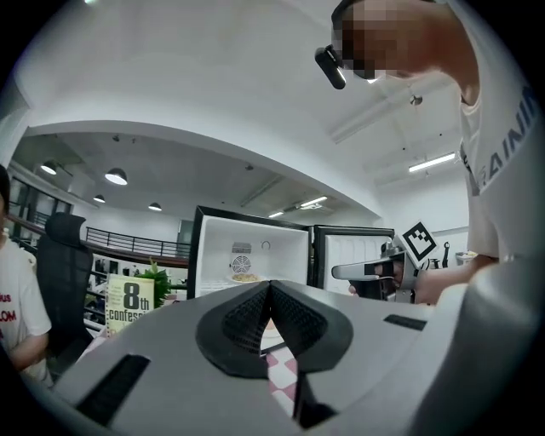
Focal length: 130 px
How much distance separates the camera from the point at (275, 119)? 170.2 centimeters.
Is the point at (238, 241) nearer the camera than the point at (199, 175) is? Yes.
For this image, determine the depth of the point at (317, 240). 44.8 centimeters.
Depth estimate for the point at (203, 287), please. 31.3 centimeters.
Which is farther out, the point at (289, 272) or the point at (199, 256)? The point at (289, 272).
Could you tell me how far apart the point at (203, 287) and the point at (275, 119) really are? 222.4 centimeters.
